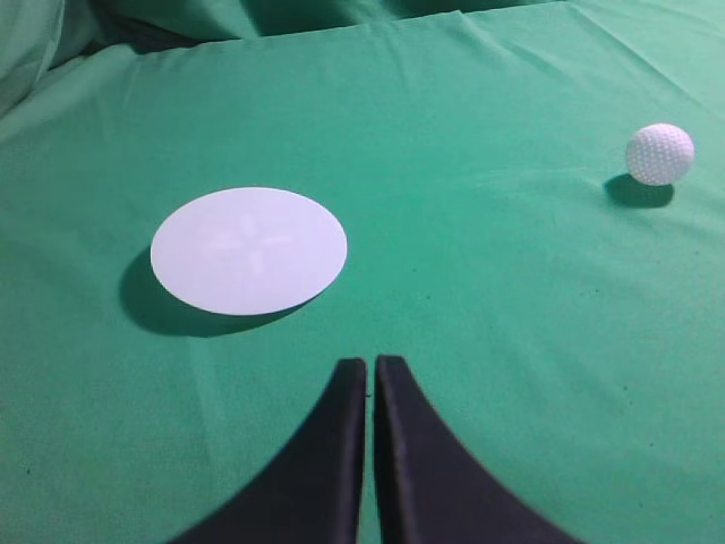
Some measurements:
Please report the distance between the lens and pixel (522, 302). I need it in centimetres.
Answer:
30.7 centimetres
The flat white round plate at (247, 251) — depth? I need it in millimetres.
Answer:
346 millimetres
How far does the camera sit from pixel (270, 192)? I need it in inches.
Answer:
15.3 inches
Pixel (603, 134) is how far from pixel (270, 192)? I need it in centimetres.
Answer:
26.1 centimetres
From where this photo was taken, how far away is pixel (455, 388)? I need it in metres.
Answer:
0.267 metres
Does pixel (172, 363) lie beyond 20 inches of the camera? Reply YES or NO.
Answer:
NO
